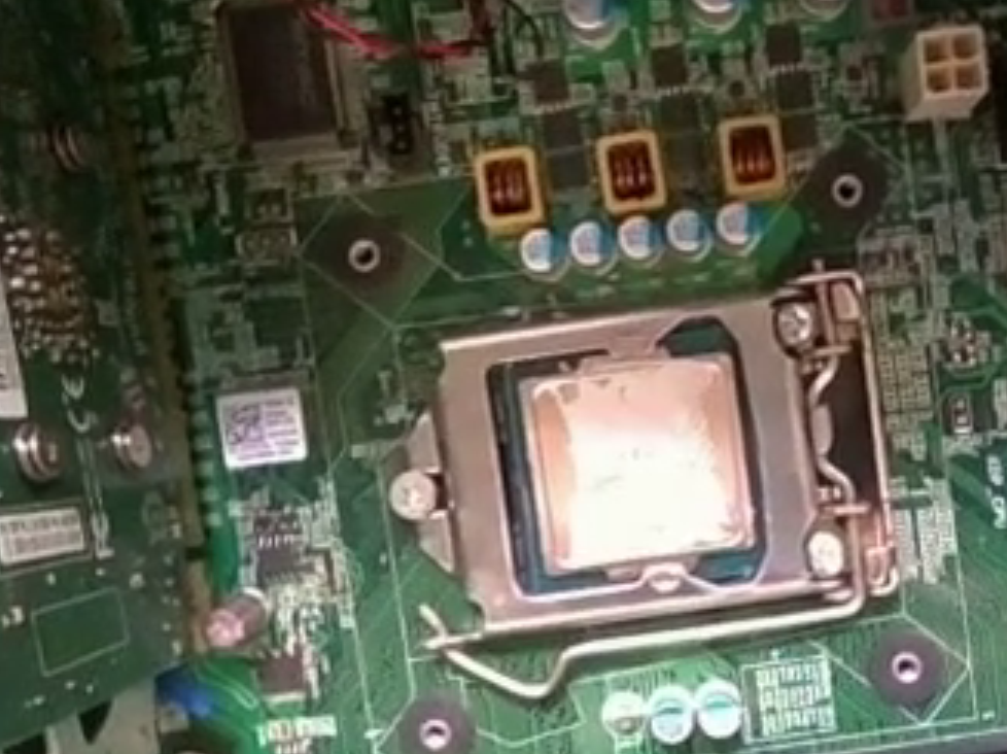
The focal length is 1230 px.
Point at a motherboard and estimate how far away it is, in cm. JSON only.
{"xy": [523, 304], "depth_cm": 18.6}
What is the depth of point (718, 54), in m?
0.19
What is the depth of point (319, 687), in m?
0.19
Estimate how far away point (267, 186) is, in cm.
18.6
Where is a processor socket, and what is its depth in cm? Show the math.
Pixel: (631, 468)
Edges: (410, 520), (881, 436)
Size in the image = sqrt((881 - 410)^2 + (520 - 436)^2) = 478 px
Actual size: about 7.4 cm
Distance = focal length * actual size / size in the image = 1230 * 7.4 / 478 = 19.0 cm
